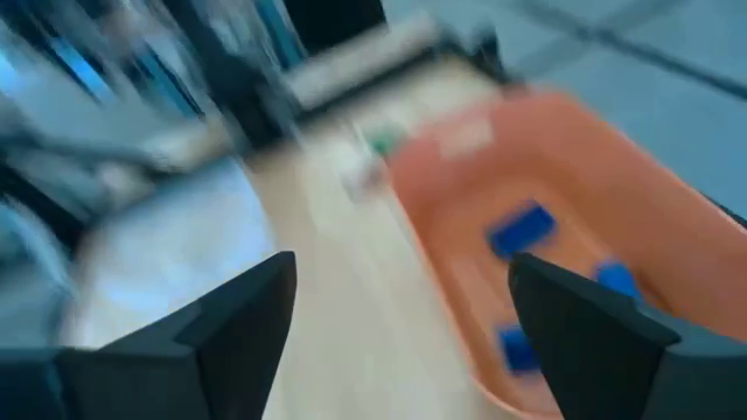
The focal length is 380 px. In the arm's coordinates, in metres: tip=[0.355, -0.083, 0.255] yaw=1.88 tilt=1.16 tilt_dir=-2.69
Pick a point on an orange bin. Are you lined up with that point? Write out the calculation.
Orange bin: at (584, 152)
Where the gripper would land if lowered straight down: below the picture
Offset right in the picture ≈ 0.134 m
Offset up in the picture ≈ 0.209 m
Picture right, in the arm's axes = (cos(yaw), sin(yaw)) = (cos(1.88), sin(1.88)) = (-0.304, 0.953)
Picture up, in the arm's axes = (-sin(yaw), cos(yaw)) = (-0.953, -0.304)
Move = offset right · picture right + offset up · picture up = 0.134 · (-0.304, 0.953) + 0.209 · (-0.953, -0.304) = (-0.240, 0.064) m
New position = tip + move = (0.355, -0.083) + (-0.240, 0.064) = (0.115, -0.019) m
Length of the move = √((-0.240)² + 0.064²) = 0.248 m
Lined up (within 0.02 m)? 0.248 ≥ 0.02, so no
